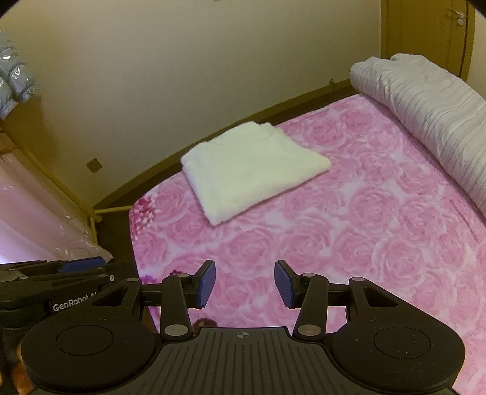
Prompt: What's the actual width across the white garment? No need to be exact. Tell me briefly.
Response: Around 11 inches, I'd say.

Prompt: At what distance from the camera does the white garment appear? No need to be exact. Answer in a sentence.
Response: The depth is 20 inches.

